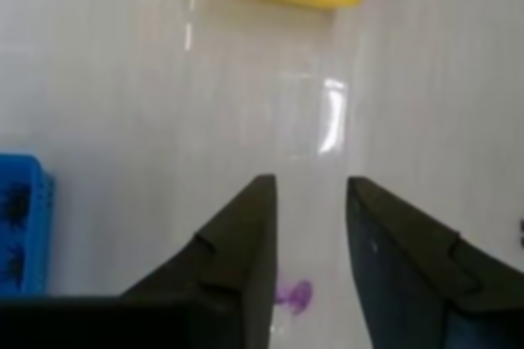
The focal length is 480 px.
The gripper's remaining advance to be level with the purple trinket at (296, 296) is 18.6 centimetres.
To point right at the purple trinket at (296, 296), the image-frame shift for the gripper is down.
